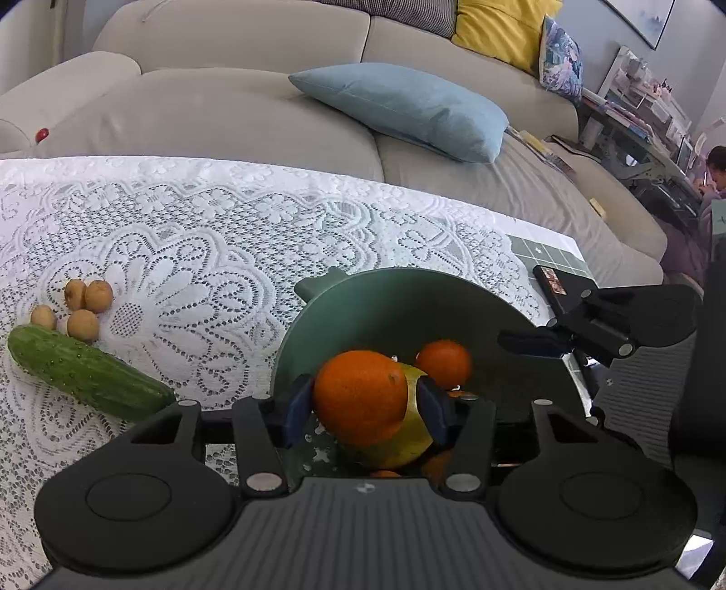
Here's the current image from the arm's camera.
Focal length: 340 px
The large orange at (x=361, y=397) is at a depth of 5 in.
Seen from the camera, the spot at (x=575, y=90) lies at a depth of 40 in.
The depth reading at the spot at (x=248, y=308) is 11 in.
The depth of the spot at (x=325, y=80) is 23 in.
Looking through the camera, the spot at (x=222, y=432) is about 4 in away.
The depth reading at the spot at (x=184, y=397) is 8 in.
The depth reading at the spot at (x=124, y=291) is 9 in.
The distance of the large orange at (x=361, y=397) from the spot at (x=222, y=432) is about 2 in.
